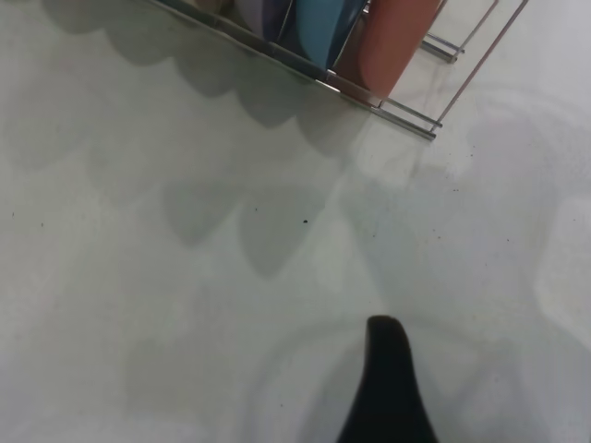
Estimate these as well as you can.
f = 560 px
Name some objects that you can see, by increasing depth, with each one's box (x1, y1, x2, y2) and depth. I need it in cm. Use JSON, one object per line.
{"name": "blue plate", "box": [296, 0, 367, 68], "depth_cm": 26.5}
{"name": "metal wire rack", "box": [148, 0, 529, 140], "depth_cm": 41.0}

